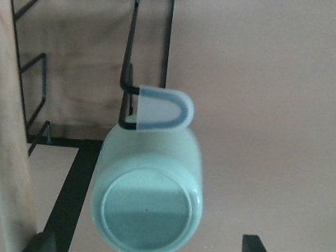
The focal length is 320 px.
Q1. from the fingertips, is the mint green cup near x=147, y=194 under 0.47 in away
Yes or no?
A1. No.

